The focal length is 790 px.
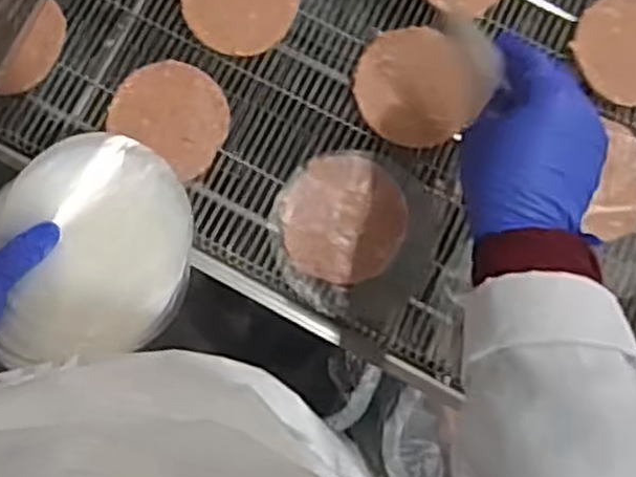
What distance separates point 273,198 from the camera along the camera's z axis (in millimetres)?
601

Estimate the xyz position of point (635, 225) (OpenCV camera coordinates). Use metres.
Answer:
(0.229, -0.014, 0.653)

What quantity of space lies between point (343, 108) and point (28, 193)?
259 mm

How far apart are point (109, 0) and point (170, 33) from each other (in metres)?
0.06

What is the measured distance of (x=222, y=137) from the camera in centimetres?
59.4

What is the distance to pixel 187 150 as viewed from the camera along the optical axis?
22.69 inches

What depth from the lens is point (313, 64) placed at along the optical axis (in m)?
0.62

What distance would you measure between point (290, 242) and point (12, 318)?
0.21m

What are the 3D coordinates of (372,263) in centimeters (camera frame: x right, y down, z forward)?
(3.6, 1.6, 60.5)

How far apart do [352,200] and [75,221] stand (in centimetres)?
21.2

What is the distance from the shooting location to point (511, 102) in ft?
1.66

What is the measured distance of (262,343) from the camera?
100.9 cm

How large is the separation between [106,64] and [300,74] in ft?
0.51

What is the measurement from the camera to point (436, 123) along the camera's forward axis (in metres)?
0.61

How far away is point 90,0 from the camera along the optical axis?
57.9cm

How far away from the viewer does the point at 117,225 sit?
1.633 ft

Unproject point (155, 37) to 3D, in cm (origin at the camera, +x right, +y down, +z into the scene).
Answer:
(-12.8, -16.0, 60.2)
